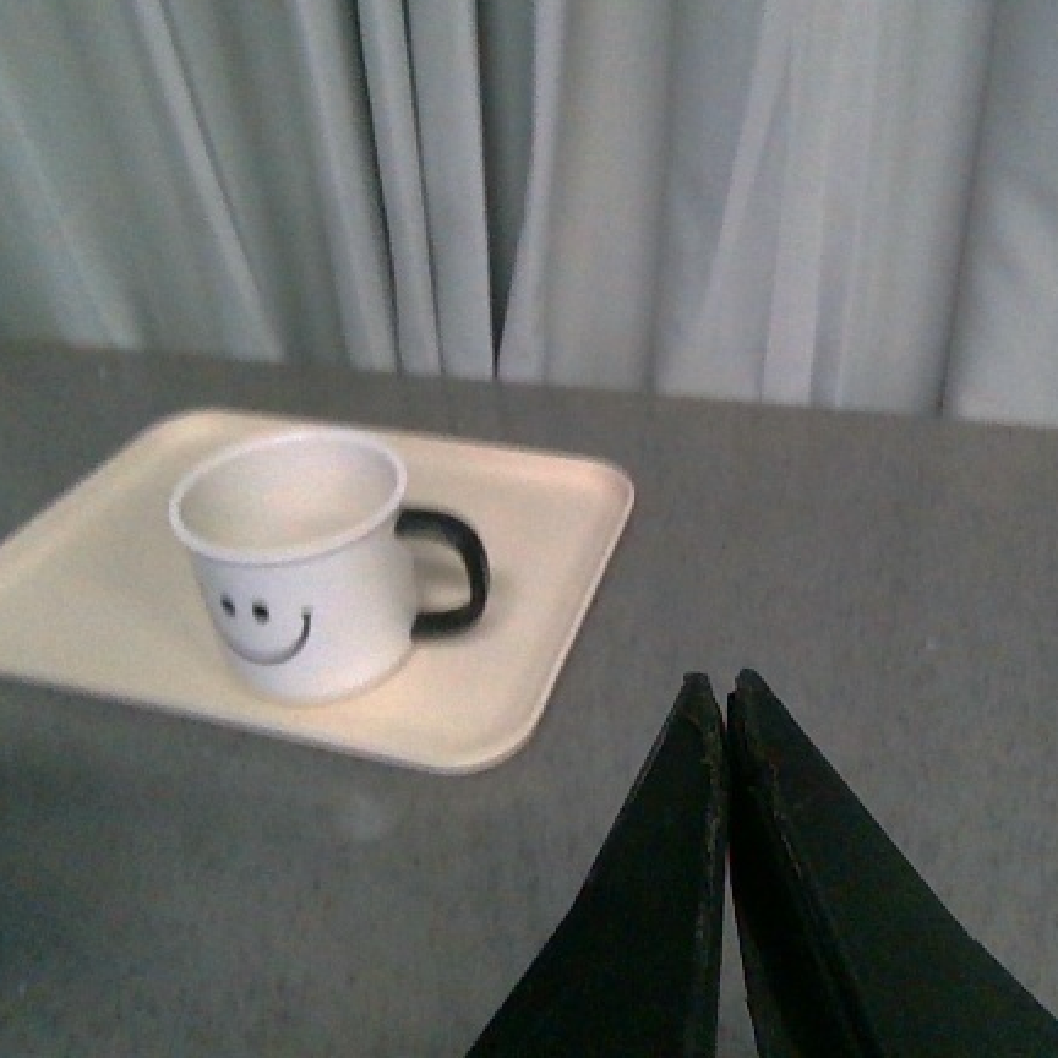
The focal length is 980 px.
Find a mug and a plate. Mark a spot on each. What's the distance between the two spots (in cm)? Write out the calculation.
Mug: pixel (304, 566), depth ≈ 37.6 cm
Plate: pixel (525, 593), depth ≈ 49.0 cm
Difference in the image plane ≈ 7.5 cm
Depth difference = 49.0 - 37.6 = 11.4 cm
Straight-line distance = √(difference in the image plane² + depth difference²) = √(7.5² + 11.4²) = 13.6 cm
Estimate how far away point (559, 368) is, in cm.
68.7
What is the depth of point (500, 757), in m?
0.40
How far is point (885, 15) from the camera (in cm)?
51.2
